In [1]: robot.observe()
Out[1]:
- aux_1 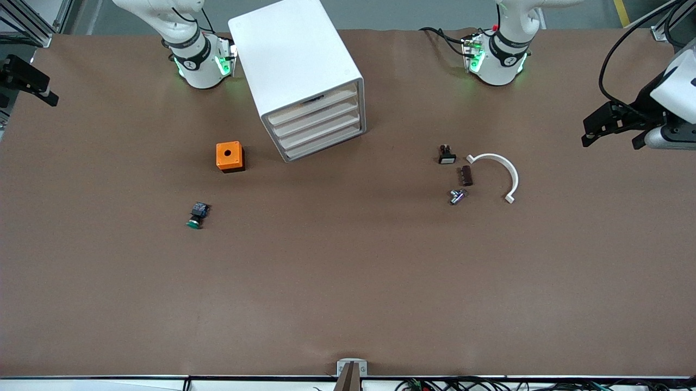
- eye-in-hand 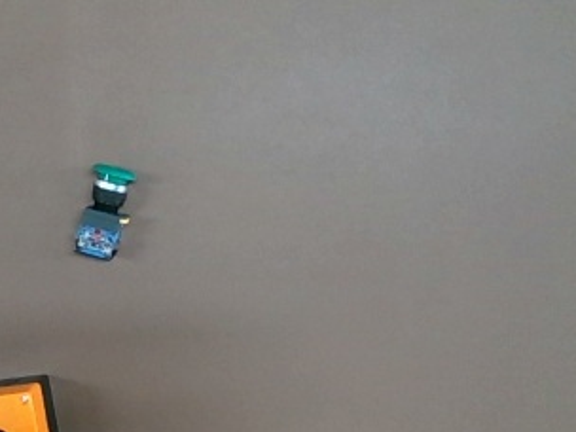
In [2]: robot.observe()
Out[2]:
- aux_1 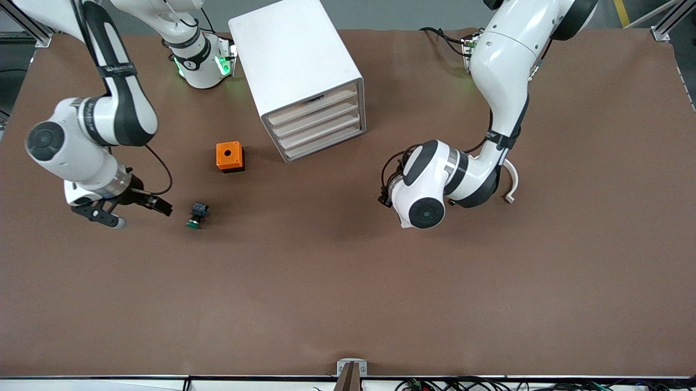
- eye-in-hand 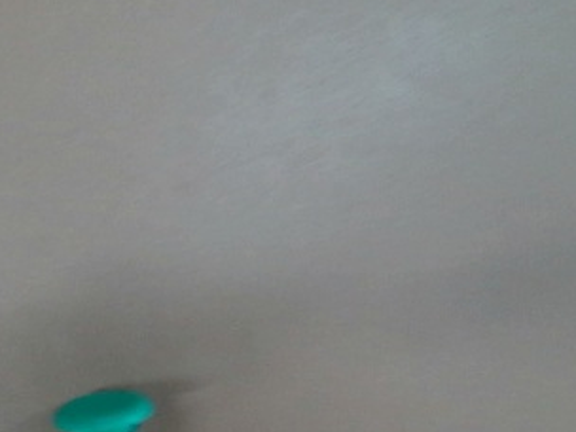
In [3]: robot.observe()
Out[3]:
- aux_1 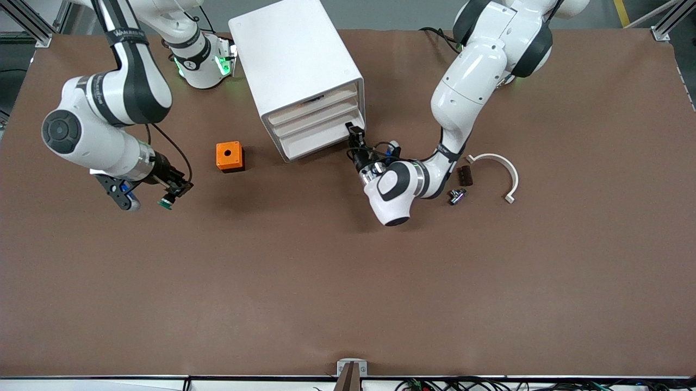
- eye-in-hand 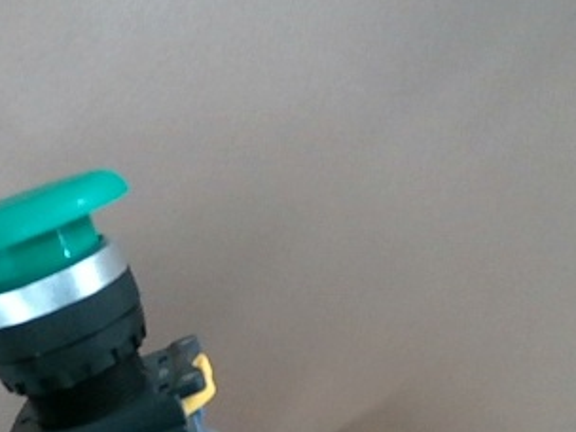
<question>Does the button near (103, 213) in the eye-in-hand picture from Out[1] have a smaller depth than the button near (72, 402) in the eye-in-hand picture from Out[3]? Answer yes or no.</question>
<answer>no</answer>
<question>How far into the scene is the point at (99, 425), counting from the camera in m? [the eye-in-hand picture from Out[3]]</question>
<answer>0.117 m</answer>
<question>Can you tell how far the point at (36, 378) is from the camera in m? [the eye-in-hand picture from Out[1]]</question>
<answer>0.643 m</answer>
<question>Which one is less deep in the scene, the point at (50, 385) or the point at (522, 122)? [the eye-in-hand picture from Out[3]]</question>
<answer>the point at (50, 385)</answer>
